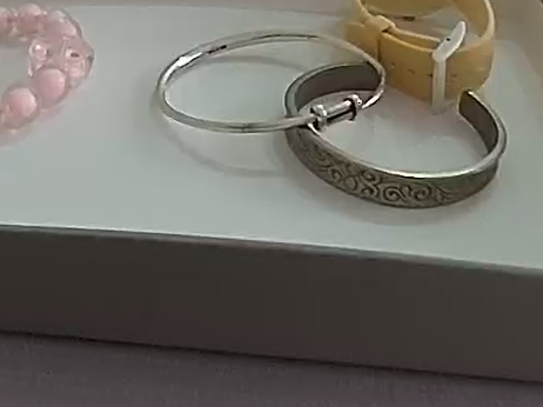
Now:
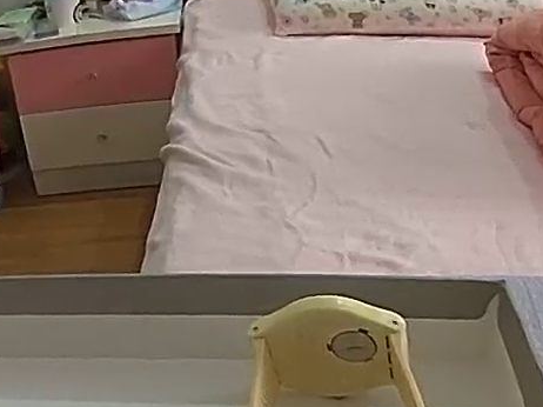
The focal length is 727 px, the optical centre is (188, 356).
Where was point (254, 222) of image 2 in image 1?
hidden
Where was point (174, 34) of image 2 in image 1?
out of view
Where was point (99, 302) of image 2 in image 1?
out of view
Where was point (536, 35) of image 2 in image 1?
out of view
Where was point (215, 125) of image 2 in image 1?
out of view
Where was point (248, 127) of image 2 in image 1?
out of view
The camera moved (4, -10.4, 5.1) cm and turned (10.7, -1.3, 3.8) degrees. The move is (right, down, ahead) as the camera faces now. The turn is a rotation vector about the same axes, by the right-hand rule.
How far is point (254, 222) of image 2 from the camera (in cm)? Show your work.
Match in image 1: hidden, so can't triangulate
Depth by eye ≈ 90.2 cm
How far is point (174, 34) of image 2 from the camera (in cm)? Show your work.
Match in image 1: out of view, so can't triangulate
Depth by eye ≈ 163.4 cm
